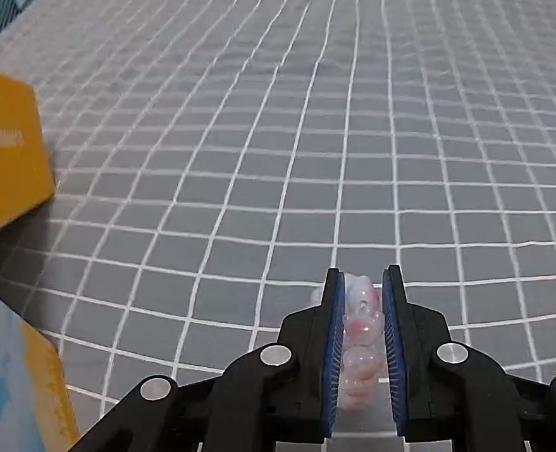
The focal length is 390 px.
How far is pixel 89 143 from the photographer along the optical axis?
1.378 feet

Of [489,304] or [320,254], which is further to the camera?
[320,254]

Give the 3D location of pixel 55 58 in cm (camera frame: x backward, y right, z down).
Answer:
(-58.5, -42.7, -28.4)

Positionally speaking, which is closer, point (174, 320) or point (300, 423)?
point (300, 423)

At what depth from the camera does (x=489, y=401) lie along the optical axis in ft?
0.19

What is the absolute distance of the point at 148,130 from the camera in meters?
0.42

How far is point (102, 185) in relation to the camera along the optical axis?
369mm

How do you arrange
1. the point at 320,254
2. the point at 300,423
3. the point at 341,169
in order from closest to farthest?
the point at 300,423
the point at 320,254
the point at 341,169

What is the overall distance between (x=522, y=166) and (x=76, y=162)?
19.41 inches

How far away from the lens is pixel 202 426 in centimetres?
7.0

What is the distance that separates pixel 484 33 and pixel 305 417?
27.64 inches

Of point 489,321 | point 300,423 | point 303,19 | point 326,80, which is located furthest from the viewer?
point 303,19

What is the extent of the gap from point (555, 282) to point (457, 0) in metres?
0.62

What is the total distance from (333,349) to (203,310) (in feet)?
0.68

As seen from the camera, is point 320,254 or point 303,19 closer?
point 320,254

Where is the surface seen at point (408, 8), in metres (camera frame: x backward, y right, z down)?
(-0.603, 0.225, -0.398)

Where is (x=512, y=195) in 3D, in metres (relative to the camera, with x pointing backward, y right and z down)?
(-0.323, 0.222, -0.027)

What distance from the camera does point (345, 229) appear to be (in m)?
0.32

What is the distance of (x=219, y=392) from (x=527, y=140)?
0.45 m

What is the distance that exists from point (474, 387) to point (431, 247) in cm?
25.0

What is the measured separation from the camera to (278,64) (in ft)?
1.64

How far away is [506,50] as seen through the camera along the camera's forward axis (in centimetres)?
51.6

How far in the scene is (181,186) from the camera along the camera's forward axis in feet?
1.19
